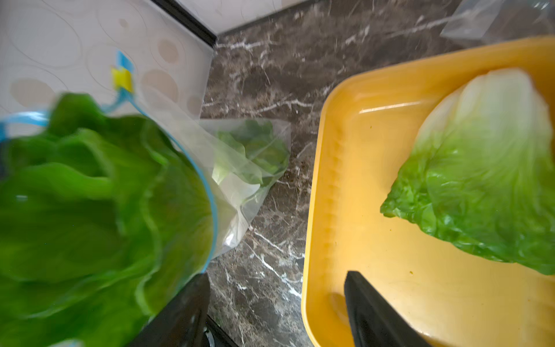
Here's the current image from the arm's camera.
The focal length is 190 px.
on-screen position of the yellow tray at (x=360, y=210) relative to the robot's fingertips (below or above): above
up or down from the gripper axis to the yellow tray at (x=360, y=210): down
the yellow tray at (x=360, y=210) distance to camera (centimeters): 30.4
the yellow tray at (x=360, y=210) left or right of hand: right
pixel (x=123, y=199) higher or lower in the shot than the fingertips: higher
